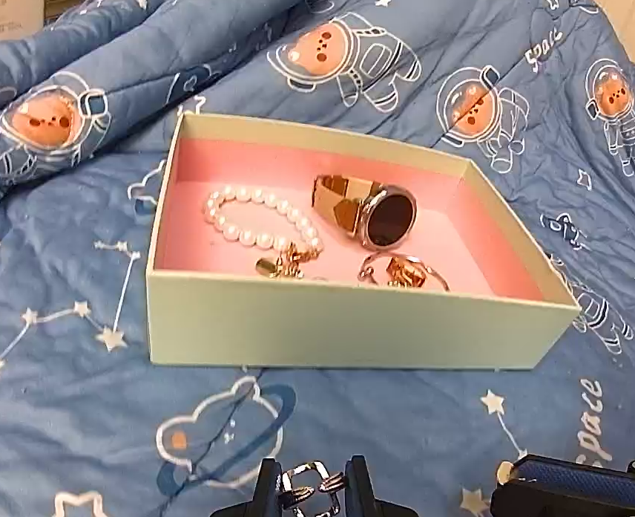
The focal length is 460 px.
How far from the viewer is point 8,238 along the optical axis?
0.199m

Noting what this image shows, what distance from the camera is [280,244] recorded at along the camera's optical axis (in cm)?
24.6

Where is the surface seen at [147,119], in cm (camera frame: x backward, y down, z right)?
(-30.1, -10.4, -11.9)

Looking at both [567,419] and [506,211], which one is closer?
[567,419]

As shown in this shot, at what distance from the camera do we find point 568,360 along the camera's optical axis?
0.776ft

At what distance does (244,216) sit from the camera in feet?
0.876

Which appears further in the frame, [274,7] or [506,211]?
[274,7]

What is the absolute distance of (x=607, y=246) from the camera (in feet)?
1.269

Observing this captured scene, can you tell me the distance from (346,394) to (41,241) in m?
0.169

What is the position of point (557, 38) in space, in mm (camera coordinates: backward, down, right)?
(-382, -238, 238)

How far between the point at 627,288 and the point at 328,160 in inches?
11.02

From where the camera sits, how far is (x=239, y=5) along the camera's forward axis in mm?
293

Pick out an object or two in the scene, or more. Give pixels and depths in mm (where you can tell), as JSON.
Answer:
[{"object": "silver ring", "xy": [310, 492]}, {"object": "box", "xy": [354, 329], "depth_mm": 179}]

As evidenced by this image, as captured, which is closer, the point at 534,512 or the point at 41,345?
the point at 534,512

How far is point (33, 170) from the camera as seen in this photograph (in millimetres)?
225

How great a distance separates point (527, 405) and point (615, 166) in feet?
1.230

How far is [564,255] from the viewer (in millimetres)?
346

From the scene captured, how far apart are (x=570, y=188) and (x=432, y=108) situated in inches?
6.83
